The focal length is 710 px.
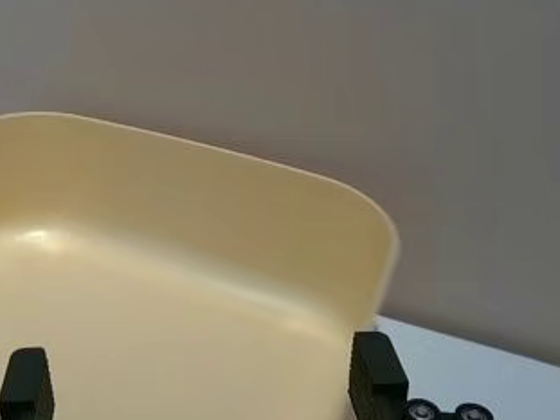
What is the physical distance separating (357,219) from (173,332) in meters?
0.11

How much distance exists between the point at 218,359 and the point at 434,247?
0.13 meters

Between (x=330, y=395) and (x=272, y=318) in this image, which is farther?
(x=272, y=318)

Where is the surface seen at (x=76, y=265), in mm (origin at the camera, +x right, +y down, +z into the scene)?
(-119, 33, 405)

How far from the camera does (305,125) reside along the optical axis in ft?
1.21

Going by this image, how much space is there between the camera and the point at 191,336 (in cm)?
37.3

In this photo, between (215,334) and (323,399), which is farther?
(215,334)

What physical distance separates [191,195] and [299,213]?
0.199 ft

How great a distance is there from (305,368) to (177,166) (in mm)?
125

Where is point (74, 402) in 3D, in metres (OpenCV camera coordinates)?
(-0.098, 0.092, 0.329)

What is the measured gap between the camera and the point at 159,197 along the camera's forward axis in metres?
0.39

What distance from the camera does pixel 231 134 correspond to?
1.255 ft

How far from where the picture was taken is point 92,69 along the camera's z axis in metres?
0.39

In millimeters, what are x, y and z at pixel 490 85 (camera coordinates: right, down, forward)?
(94, -57, 336)

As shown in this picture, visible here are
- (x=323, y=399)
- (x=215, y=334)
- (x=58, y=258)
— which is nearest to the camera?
(x=323, y=399)

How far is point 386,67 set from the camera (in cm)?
34.3

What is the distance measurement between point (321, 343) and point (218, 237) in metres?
0.08

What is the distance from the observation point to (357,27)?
0.34 m

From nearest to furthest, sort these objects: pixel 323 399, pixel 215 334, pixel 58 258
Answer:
pixel 323 399, pixel 215 334, pixel 58 258

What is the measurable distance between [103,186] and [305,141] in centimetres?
12.0

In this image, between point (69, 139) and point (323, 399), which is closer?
point (323, 399)

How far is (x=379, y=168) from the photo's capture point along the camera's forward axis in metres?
0.37

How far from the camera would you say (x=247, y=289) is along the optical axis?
39.6 centimetres
